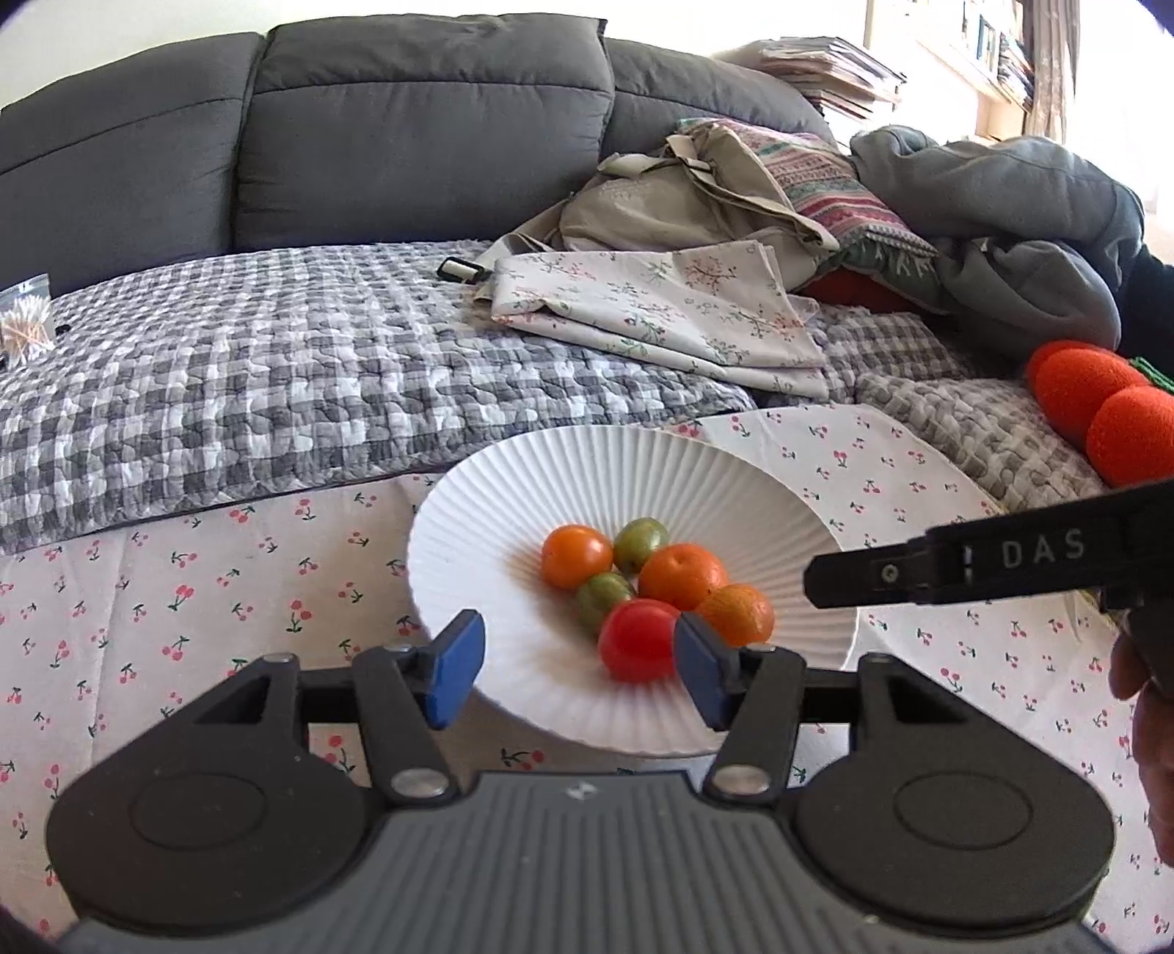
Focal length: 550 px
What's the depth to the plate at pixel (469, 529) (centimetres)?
Close to 26.7 cm.
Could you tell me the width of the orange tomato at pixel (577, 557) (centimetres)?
About 3.5 cm.
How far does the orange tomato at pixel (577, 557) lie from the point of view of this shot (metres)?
Depth: 0.260 m.
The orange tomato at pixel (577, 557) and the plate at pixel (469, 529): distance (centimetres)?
About 5.5 cm, straight-line.
